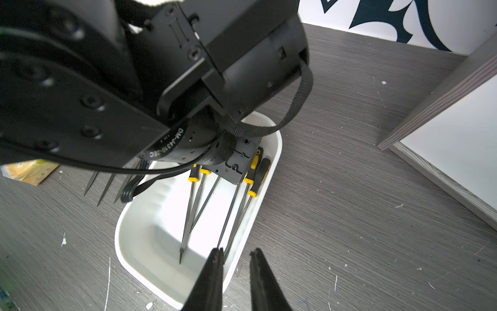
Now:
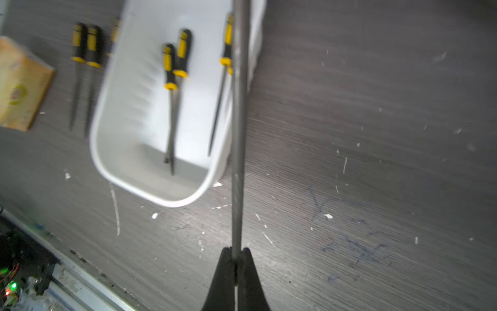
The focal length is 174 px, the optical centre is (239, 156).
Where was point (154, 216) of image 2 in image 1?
[148, 306]
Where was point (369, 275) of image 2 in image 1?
out of view
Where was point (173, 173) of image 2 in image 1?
[180, 262]
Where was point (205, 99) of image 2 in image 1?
[221, 197]
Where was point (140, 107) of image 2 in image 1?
[163, 192]
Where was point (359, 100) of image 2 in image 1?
[345, 226]
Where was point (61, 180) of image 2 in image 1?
[55, 245]
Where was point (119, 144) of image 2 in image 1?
[137, 227]
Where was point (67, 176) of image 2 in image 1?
[64, 241]
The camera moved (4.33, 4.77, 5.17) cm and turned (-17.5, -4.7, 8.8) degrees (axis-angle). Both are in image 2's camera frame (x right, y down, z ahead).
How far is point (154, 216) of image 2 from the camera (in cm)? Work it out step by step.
Match in image 1: (148, 306)
Lens distortion: small, but non-square pixels can throw off triangulation
Depth ≈ 25.5 cm
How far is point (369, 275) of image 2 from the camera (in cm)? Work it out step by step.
Match in image 1: out of view, so can't triangulate
Depth ≈ 17.9 cm
